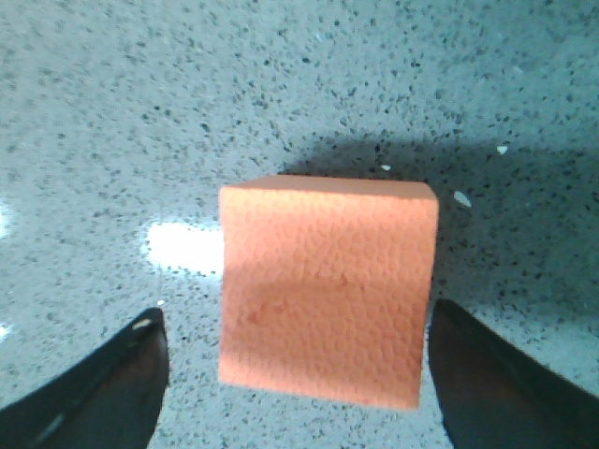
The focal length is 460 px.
How far does point (33, 211) lie from the point of view of this shot?

216mm

What's the range from the camera to point (299, 310)?

130mm

How far away does point (396, 285) sit from the point where this was shot?

123mm

Work out which of point (517, 173) and point (39, 235) is closer to the camera.

point (517, 173)

Tell me how far it is between point (517, 173) and point (138, 144).

153mm

Tell me the distance from the viewpoint to point (138, 144).

200mm

Say the depth of point (489, 261).

176mm

